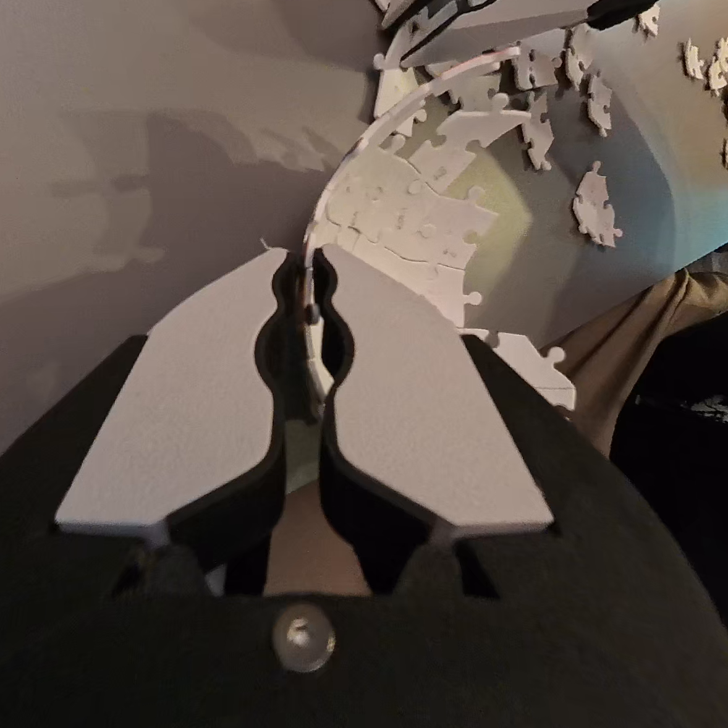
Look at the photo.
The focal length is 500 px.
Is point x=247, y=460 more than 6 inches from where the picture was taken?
No
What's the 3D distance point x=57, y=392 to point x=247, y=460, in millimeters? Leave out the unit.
83
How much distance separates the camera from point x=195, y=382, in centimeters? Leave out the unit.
8.2
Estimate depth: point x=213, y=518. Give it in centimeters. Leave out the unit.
6.8
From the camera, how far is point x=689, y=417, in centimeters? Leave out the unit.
36.3
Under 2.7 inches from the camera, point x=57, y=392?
No
